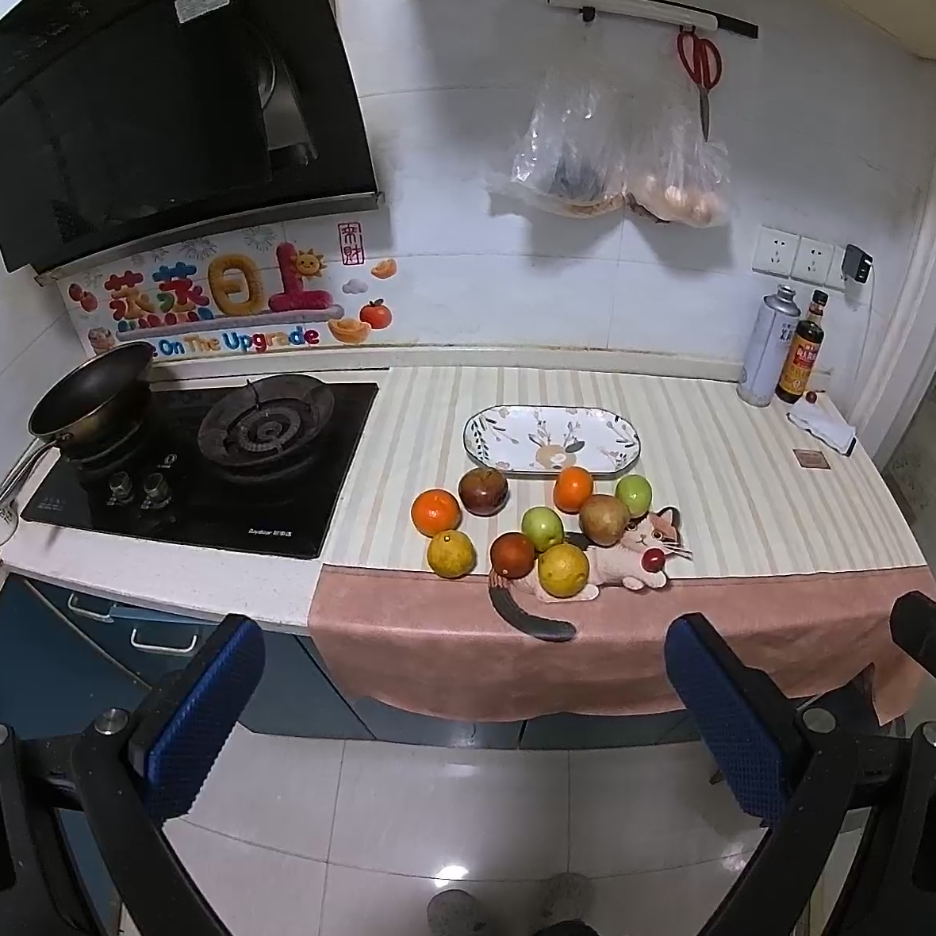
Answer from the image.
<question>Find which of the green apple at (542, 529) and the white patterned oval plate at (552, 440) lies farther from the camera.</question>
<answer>the white patterned oval plate</answer>
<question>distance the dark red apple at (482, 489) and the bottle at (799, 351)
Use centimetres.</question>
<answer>69.7 centimetres</answer>
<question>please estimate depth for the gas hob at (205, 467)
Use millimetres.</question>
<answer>754 millimetres</answer>
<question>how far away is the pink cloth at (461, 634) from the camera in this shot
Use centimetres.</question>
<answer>54.6 centimetres</answer>
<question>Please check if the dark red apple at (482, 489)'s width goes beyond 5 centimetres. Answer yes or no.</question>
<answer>yes</answer>
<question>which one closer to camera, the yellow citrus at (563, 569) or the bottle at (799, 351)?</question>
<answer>the yellow citrus</answer>
